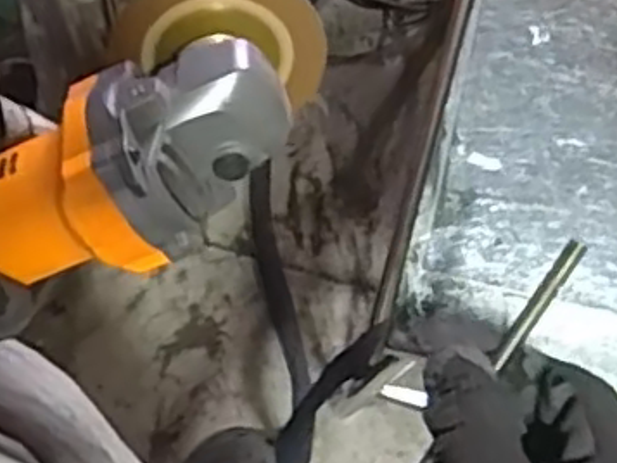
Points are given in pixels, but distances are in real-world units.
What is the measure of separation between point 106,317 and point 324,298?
311 mm

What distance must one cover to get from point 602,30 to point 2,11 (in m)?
0.999

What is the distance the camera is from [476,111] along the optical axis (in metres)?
0.546

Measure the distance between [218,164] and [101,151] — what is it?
5.1cm

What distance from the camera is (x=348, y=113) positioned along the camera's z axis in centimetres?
144.9

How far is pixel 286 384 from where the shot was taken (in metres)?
1.396

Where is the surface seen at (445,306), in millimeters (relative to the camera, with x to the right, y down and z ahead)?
(72, 39, 524)

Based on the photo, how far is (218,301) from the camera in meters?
1.432

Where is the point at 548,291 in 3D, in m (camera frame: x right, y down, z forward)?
(0.096, 0.024, 0.397)

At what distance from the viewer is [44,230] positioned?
41.9 cm

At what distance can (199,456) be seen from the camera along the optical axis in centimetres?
136.9

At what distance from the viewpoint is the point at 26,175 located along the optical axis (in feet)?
1.344

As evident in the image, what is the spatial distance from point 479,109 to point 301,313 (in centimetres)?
89.7

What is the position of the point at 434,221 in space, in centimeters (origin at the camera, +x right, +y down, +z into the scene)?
(6.8, -0.5, 53.3)

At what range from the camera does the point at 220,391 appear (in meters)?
1.404

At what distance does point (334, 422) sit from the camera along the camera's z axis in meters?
1.394
